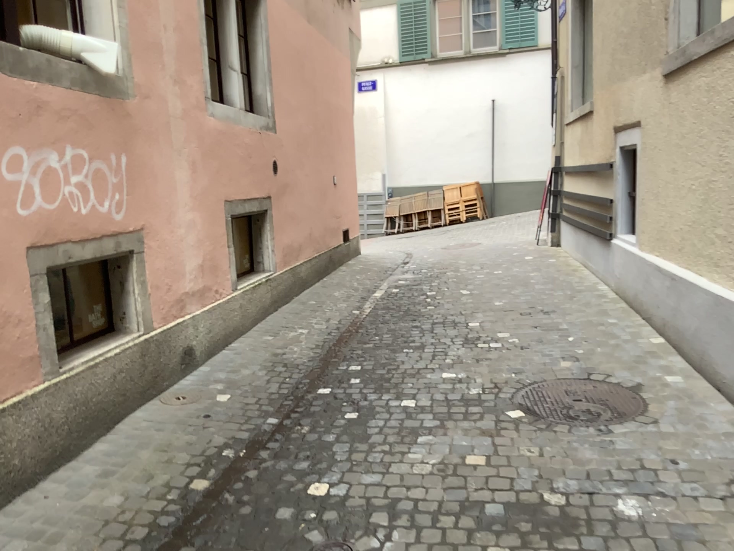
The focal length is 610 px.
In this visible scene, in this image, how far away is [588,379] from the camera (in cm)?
387

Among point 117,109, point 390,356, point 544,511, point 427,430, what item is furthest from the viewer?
point 390,356

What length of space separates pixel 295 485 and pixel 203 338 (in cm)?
218

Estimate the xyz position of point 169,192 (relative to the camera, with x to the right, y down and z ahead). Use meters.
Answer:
(-1.33, -0.58, 4.21)

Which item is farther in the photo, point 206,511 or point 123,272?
point 123,272

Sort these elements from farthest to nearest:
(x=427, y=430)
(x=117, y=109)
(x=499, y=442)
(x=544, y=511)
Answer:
(x=117, y=109) → (x=427, y=430) → (x=499, y=442) → (x=544, y=511)

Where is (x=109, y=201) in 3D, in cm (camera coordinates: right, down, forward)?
(-146, -43, 352)

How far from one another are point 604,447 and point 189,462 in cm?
208

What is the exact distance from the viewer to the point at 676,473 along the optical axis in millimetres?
2674

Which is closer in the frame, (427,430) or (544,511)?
(544,511)

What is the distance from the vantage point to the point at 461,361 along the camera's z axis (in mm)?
4387

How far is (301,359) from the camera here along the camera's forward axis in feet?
15.5

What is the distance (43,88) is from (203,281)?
2070mm

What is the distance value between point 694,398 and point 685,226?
1188mm

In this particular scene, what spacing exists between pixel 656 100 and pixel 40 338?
468 cm

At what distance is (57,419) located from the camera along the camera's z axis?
3.04 meters

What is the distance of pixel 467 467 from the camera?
2.88 meters

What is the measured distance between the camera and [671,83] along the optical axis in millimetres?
4387

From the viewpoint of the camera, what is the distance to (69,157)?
3199 mm

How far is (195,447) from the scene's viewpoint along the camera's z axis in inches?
129

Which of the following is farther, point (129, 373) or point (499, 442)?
point (129, 373)

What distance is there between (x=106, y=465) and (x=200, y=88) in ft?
10.1

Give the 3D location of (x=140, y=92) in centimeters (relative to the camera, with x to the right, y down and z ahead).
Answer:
(-143, -120, 395)
